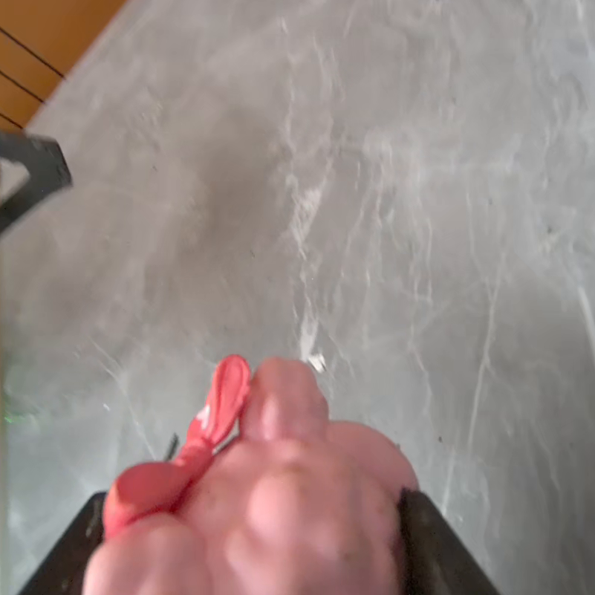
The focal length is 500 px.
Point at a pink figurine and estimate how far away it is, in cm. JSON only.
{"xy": [243, 582], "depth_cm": 6.8}
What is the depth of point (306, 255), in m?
0.22
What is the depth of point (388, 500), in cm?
8.3
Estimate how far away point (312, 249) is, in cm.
21.9
